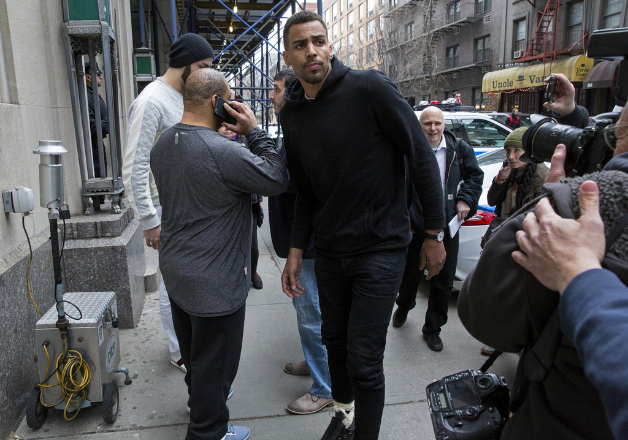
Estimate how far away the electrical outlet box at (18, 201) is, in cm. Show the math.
Edges: (3, 201), (34, 201)
Real size ≈ 18.1 cm
Size in the image = 34 − 3 = 31 px
Focal length ≈ 460 px
Depth = focal length × real size ÷ size in the image = 460 × 18.1 ÷ 31 = 268.6 cm
